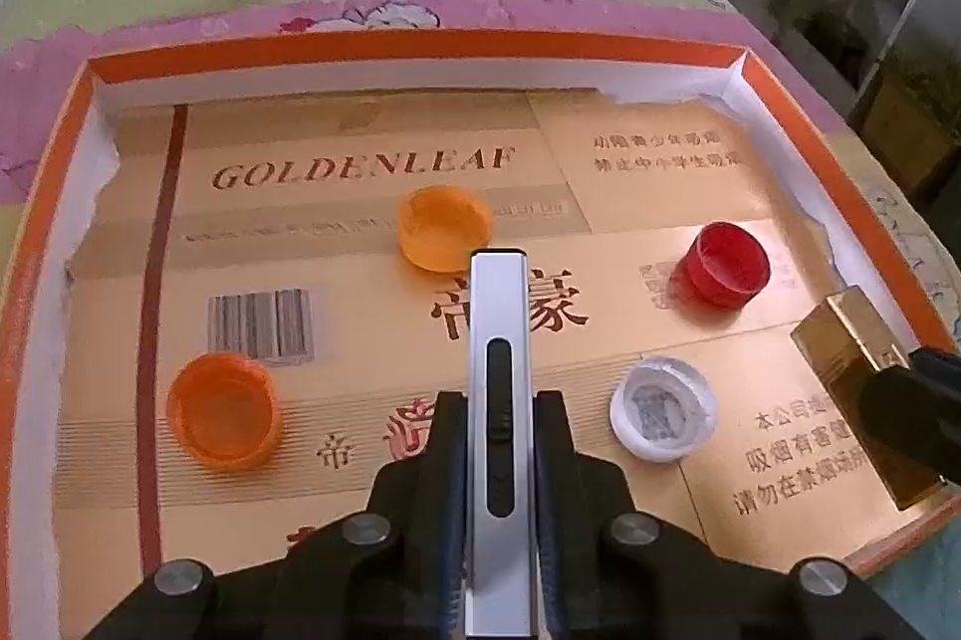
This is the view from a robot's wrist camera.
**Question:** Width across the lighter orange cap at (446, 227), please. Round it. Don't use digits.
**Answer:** three centimetres

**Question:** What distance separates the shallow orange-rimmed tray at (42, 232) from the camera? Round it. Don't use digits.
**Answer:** fifteen centimetres

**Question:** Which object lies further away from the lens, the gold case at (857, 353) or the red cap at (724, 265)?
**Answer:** the red cap

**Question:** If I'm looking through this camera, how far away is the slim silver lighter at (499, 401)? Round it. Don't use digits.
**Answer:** eleven centimetres

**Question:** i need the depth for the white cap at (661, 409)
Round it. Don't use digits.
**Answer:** seventeen centimetres

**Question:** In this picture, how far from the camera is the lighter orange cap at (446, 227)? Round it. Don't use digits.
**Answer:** twenty centimetres

